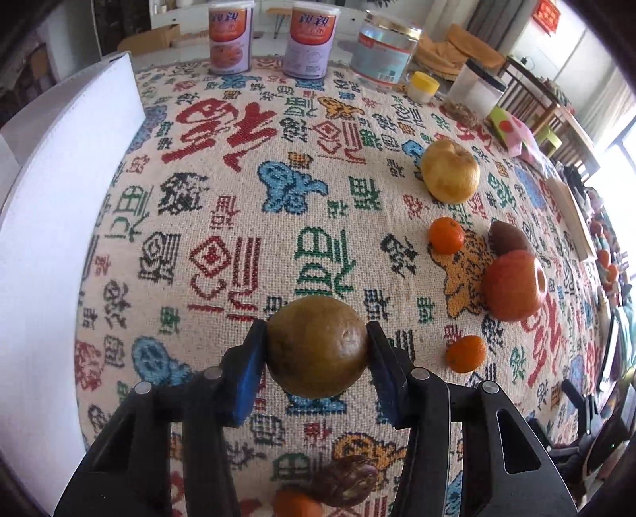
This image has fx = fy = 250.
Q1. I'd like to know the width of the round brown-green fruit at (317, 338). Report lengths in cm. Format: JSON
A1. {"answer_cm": 4.2}

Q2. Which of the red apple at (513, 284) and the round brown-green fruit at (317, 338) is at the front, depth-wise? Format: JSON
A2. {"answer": "round brown-green fruit"}

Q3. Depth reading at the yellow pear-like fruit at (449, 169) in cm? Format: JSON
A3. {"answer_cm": 18.9}

